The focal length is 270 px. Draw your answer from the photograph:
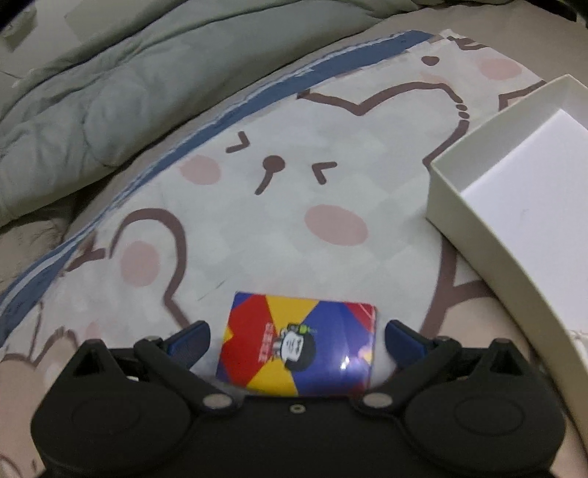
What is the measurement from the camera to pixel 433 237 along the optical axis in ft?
0.552

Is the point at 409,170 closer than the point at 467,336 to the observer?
No

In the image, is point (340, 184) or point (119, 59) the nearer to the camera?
point (340, 184)

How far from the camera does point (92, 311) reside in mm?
216

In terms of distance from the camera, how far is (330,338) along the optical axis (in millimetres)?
142

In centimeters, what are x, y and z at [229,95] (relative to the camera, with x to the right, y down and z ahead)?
(-11.0, -24.8, 36.8)

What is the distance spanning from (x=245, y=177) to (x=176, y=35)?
1.175ft

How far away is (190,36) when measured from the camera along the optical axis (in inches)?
12.34

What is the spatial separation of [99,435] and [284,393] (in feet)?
0.372

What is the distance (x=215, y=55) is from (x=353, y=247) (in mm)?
370

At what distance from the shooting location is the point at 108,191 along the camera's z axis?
35.7cm

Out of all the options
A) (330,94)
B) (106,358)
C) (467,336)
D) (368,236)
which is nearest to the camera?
(106,358)

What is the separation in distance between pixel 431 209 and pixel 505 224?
2.38 inches

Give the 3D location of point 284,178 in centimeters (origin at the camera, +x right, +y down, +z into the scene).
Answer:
(-1.2, -6.2, 21.8)

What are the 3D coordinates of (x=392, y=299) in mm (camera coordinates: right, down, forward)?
(57, 28, 158)

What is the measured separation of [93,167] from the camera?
0.327 m

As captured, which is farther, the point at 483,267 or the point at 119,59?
the point at 119,59

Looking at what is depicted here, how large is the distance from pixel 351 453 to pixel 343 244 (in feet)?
0.501

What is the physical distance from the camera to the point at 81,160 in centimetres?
30.4

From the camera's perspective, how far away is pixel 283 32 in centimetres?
33.4

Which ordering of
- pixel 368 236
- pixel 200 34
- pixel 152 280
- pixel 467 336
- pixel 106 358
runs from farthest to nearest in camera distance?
pixel 200 34 → pixel 152 280 → pixel 368 236 → pixel 467 336 → pixel 106 358

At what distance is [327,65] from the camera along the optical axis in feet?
0.993

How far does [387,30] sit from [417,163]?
372mm
